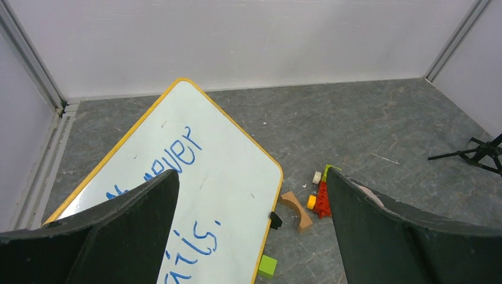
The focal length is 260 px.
To get my fingers lined up with the whiteboard located at x=185, y=138, which way and how far do I move sideways?

103 millimeters to the left

Along the line the hand is pointing, how far ahead of the fingertips does the whiteboard located at x=185, y=138 lie?

~175 millimeters

